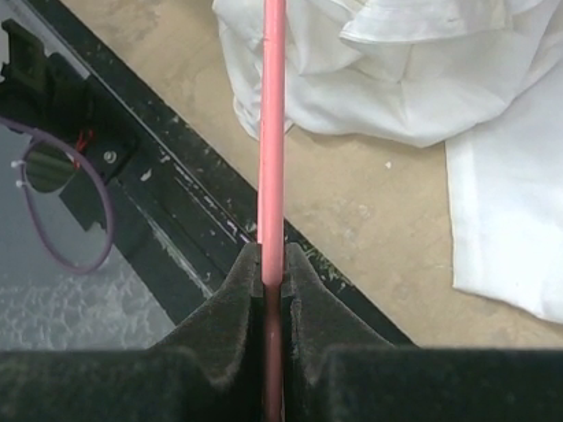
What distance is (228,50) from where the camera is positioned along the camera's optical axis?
531 millimetres

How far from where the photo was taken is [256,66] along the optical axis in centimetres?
50.5

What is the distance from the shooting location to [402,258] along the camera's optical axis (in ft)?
1.475

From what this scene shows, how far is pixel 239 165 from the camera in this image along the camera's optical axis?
0.533 m

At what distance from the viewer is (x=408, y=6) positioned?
34.7 centimetres

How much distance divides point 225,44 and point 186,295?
0.820ft

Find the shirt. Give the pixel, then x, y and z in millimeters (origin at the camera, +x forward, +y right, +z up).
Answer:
[406, 22], at (357, 84, 126)

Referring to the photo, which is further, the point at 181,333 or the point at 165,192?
the point at 165,192

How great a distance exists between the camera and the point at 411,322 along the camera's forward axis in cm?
43.8

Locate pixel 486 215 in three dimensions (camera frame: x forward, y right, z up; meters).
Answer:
(0.419, 0.160, -0.004)

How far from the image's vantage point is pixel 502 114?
432mm

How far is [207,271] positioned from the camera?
20.52 inches

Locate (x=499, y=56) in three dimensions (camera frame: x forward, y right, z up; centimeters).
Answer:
(41.0, 16.8, 11.9)

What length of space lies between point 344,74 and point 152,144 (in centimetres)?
23.0

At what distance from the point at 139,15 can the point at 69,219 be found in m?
0.252

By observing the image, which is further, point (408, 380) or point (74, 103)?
point (74, 103)

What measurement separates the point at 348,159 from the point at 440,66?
0.363ft
